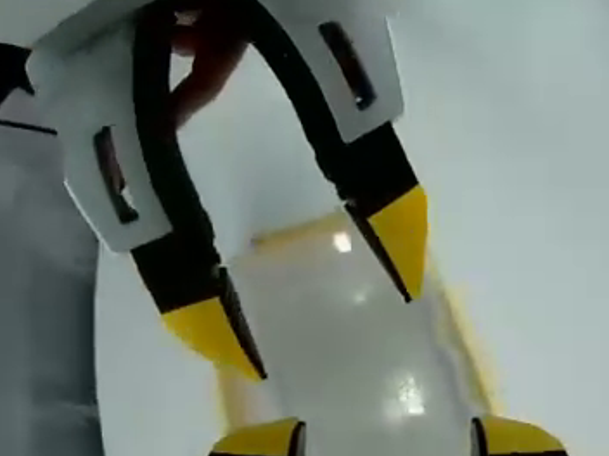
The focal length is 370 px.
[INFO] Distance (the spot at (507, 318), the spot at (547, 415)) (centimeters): 7.1
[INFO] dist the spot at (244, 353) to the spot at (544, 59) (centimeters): 45.0
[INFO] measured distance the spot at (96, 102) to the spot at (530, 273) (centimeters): 25.8
